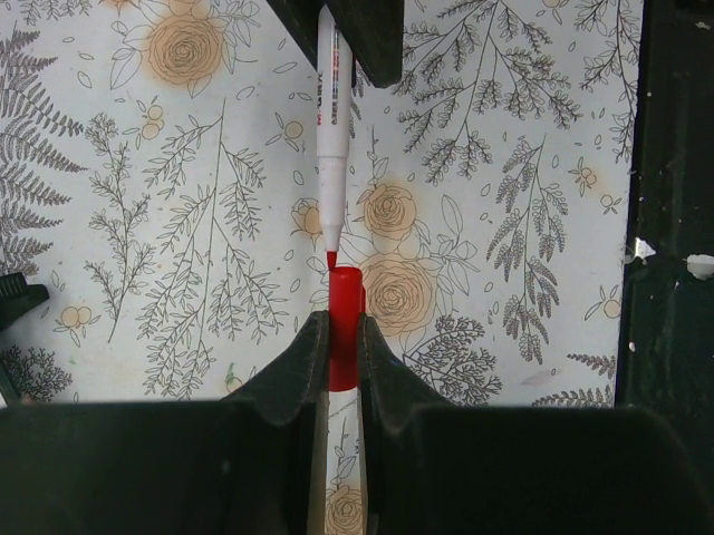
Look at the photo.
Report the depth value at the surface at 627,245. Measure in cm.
20.7 cm
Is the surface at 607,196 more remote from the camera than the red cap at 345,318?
Yes
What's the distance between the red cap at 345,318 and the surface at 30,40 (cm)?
24.8 cm
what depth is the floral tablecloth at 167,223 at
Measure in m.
0.224 m
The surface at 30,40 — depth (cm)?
24.1 cm
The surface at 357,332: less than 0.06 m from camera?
No
